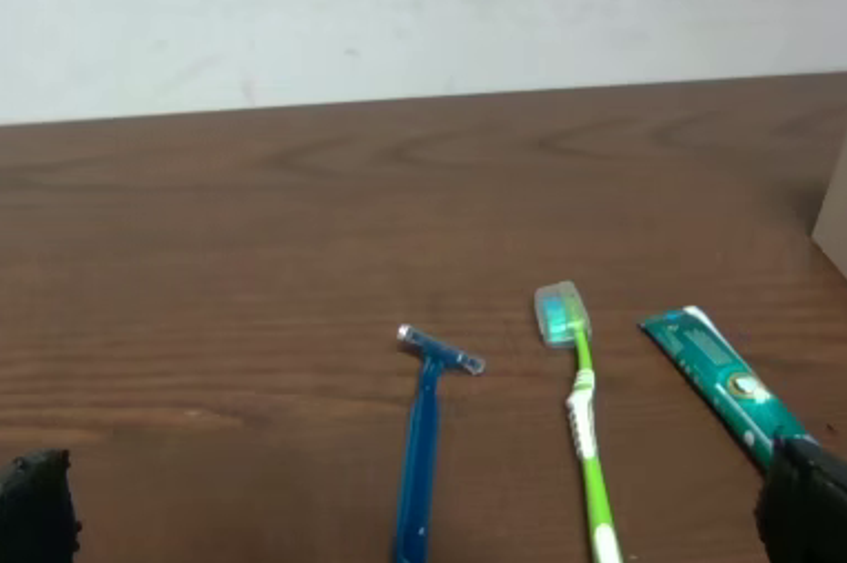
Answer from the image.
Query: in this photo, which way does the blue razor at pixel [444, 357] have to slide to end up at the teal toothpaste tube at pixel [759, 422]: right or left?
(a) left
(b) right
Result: (b)
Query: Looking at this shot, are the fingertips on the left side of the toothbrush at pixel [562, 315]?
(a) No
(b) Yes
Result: (b)
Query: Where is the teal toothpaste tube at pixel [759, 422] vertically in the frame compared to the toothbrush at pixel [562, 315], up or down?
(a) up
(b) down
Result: (b)
